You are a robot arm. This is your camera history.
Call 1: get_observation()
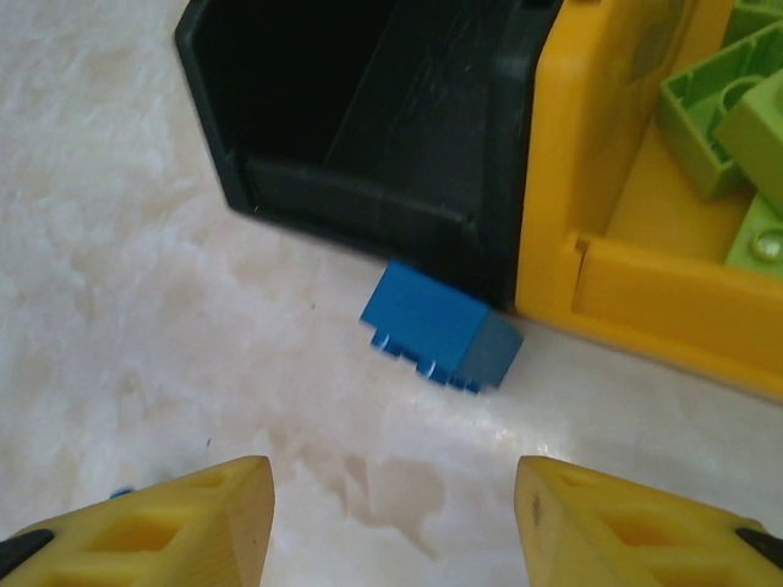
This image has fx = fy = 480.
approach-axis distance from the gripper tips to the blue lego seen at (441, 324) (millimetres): 39
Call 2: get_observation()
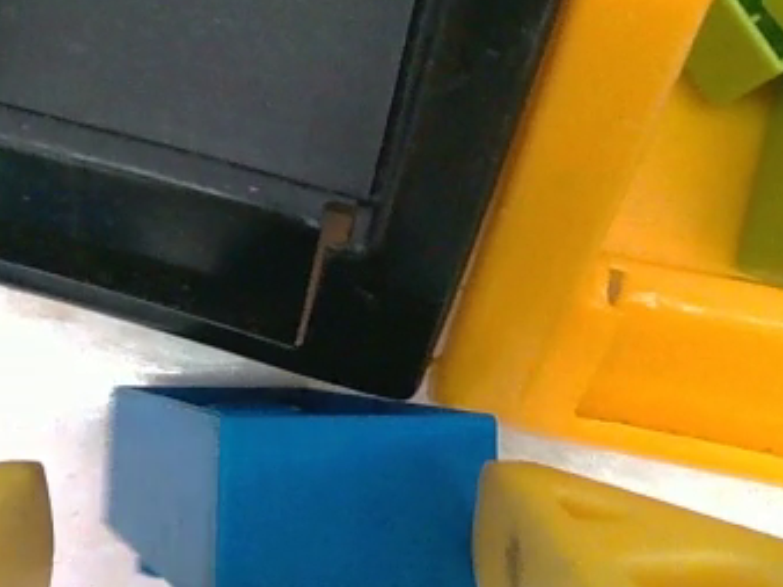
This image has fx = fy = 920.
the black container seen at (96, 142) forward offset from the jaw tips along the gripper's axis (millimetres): 27
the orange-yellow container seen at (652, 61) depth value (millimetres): 74
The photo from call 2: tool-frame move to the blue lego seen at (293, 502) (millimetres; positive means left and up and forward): (-3, 1, -1)
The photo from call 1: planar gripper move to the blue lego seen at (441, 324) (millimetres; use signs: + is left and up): (-12, 13)
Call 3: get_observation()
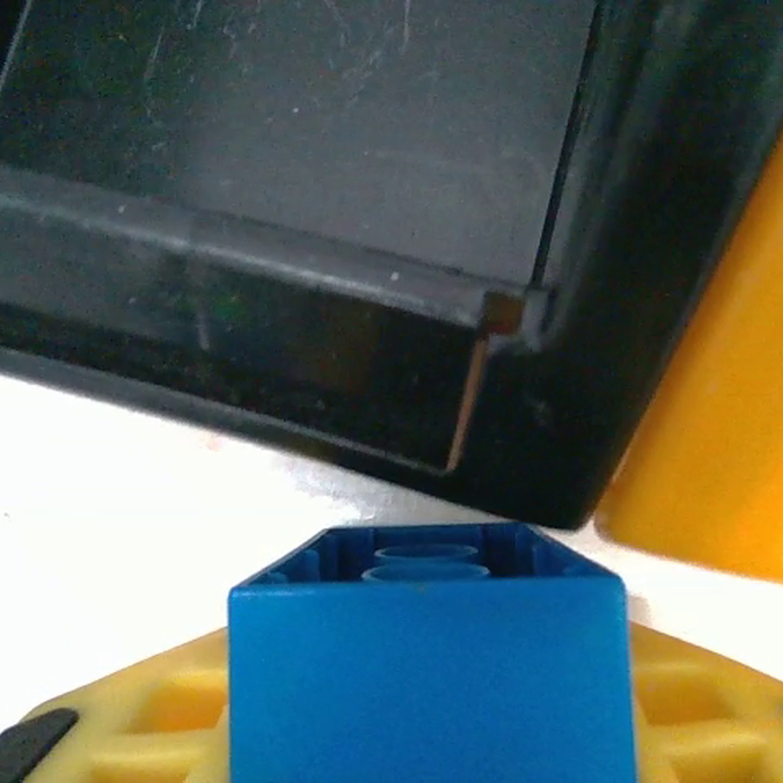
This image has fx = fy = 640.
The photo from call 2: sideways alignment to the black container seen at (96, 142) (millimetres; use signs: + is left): 19
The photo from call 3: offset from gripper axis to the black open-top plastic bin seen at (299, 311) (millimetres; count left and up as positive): (11, 53)
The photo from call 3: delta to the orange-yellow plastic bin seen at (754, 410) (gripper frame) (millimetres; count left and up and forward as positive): (-26, 50, -24)
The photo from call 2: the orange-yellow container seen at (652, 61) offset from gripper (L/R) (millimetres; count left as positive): -31
